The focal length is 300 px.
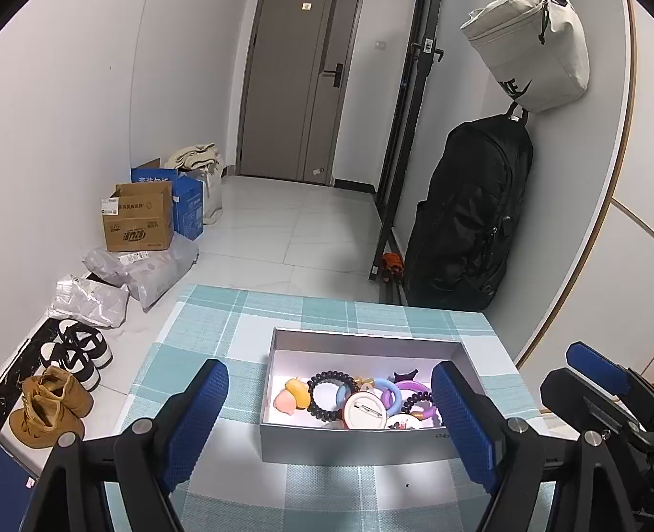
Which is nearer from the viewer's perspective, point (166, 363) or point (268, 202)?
point (166, 363)

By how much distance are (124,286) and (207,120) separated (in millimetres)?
1397

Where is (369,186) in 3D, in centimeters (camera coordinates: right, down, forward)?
(36.8, -69.5, 249.3)

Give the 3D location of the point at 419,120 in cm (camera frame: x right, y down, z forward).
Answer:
(45.0, -72.6, 128.3)

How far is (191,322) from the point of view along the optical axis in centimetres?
31.2

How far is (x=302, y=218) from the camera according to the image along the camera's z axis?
1.768 meters

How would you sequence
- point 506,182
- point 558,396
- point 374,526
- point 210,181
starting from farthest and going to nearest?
point 210,181
point 506,182
point 374,526
point 558,396

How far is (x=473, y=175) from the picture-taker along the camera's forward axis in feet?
1.556

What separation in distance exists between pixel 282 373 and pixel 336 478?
0.113m

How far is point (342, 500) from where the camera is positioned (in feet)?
0.555

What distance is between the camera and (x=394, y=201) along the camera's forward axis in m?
1.111

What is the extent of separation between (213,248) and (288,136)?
56.22 inches

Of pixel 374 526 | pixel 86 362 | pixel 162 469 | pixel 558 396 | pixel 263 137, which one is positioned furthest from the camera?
pixel 263 137

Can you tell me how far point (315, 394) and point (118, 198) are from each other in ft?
3.272

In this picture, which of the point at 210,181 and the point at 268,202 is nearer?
the point at 210,181

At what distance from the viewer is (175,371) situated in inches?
9.76

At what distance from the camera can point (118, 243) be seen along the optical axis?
90.1 centimetres

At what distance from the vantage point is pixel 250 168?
2.444 meters

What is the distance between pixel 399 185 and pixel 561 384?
104.2 cm

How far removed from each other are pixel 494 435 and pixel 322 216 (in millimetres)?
1830

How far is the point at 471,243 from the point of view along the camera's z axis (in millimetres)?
507

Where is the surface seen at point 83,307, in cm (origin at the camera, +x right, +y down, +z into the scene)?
(-78.3, 11.3, 70.4)

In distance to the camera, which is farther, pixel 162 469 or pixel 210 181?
pixel 210 181
